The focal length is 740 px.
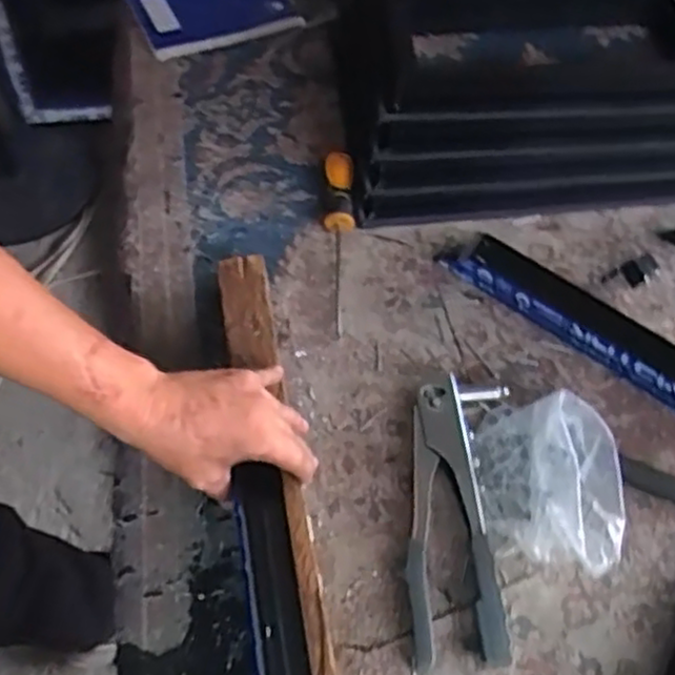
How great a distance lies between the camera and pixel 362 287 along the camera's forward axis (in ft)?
2.498

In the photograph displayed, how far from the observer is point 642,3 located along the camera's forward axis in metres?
0.931

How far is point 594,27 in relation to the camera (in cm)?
96.1

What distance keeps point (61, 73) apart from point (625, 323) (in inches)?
70.12

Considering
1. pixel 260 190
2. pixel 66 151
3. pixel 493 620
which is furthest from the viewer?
pixel 66 151

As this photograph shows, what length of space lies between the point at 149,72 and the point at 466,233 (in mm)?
475

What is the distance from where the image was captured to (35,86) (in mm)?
2006

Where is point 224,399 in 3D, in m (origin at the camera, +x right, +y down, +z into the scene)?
(-0.080, 0.044, 0.531)

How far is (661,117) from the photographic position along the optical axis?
0.725 metres

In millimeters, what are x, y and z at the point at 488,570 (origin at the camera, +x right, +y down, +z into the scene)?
(119, 184, 574)

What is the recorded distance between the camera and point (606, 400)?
669 mm

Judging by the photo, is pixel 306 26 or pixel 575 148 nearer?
pixel 575 148

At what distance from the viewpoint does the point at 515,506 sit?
61.2cm

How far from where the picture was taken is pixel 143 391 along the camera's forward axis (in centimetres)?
51.5

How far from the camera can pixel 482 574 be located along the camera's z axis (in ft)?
1.885

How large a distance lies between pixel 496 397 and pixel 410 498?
0.124m

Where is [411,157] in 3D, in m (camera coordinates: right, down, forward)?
(0.076, -0.183, 0.751)

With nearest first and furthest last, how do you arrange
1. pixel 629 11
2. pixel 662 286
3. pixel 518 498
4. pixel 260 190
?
pixel 518 498, pixel 662 286, pixel 260 190, pixel 629 11

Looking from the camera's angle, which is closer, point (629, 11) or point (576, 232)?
point (576, 232)

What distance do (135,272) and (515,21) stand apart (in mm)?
594

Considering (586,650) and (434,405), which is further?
(434,405)

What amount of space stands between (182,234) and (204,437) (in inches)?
13.58

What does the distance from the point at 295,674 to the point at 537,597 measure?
20.4 centimetres
